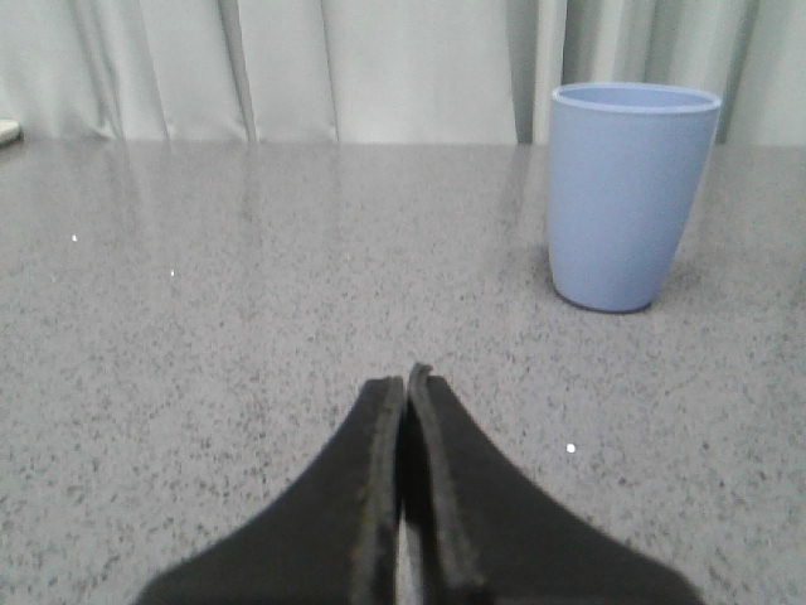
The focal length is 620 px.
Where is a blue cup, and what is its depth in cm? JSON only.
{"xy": [631, 141], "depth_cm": 27.5}
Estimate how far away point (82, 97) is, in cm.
65.8
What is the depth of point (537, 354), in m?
0.289
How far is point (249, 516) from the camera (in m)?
0.200
